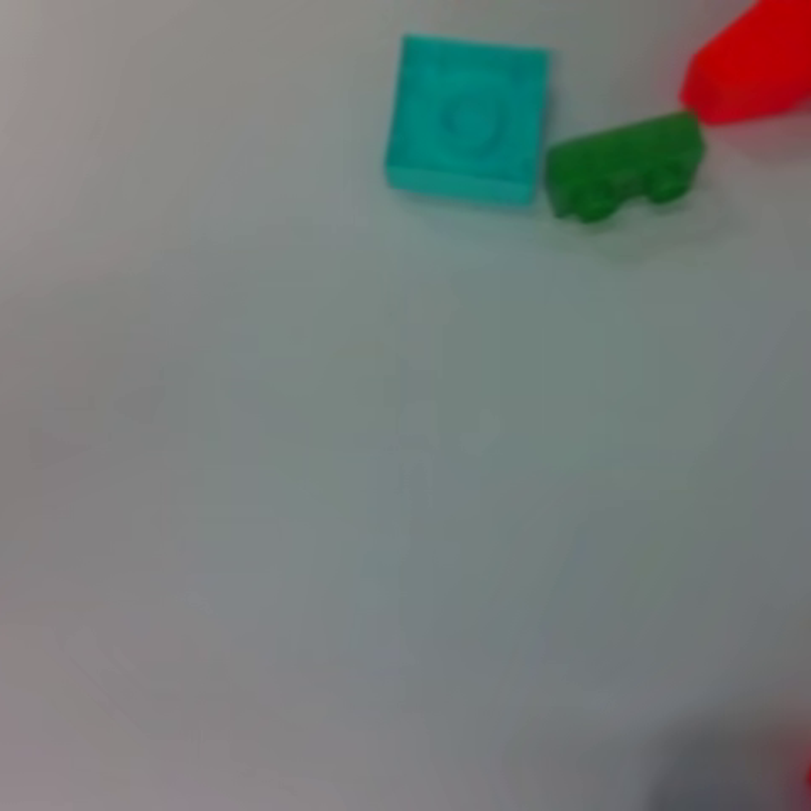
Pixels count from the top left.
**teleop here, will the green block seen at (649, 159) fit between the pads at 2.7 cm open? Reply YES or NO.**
YES.

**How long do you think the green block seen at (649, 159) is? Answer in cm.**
3.3

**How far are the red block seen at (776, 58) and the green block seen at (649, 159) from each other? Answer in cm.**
3.5

